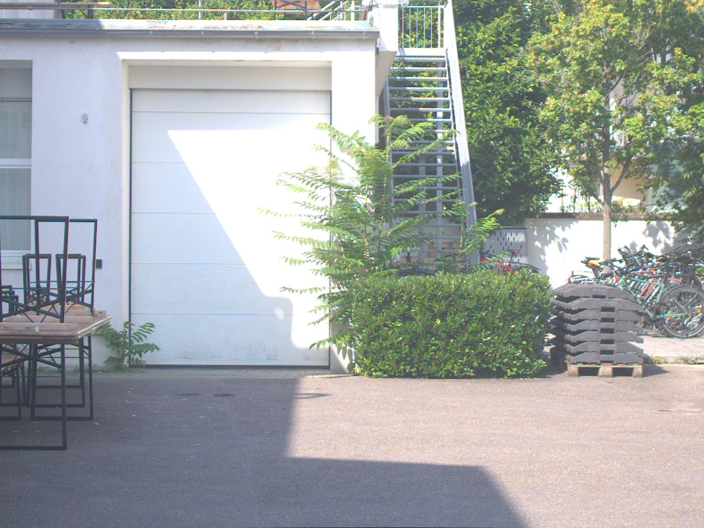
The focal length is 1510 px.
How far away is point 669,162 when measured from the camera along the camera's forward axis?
84.9 ft

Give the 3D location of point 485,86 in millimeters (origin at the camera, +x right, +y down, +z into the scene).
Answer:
(2540, -3358, 28686)

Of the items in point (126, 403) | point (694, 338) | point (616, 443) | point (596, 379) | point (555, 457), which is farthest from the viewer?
point (694, 338)

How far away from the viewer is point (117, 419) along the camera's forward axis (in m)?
11.9

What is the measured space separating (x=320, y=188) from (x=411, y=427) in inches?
268

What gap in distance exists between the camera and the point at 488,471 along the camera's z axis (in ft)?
31.4

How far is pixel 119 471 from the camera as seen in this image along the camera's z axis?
9452mm

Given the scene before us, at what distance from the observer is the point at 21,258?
18.0 metres

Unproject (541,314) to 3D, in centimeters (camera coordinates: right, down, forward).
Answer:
(200, 53, 1585)

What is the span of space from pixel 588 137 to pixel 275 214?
7577 millimetres

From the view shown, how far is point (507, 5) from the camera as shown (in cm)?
2913

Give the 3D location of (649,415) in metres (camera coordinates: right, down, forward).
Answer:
(2.64, 1.33, 13.38)

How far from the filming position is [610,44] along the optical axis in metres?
23.1

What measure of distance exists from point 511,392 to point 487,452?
13.8ft

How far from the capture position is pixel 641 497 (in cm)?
874

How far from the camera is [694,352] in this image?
18.3m

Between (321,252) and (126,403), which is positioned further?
(321,252)

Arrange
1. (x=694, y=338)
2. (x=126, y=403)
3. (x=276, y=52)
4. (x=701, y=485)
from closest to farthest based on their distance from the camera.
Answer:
1. (x=701, y=485)
2. (x=126, y=403)
3. (x=276, y=52)
4. (x=694, y=338)

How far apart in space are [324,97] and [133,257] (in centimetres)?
302

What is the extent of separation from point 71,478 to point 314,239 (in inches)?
369

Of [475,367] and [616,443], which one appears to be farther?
[475,367]

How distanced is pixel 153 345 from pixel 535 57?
13.4 m

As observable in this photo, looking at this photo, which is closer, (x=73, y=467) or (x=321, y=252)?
(x=73, y=467)
